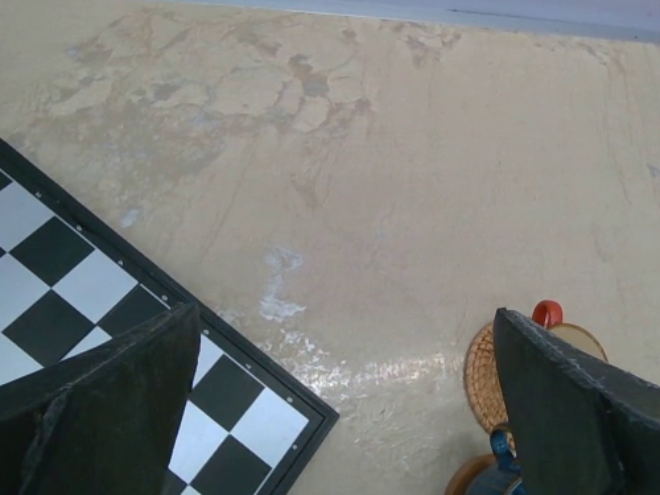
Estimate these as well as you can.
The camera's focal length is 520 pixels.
* **nearer the camera, the spot at (133, 198) or the spot at (606, 395):** spot at (606, 395)
* **the spot at (359, 196)/the spot at (531, 66) closer to camera:** spot at (359, 196)
* **the spot at (483, 345) camera distance (cm):** 40.3
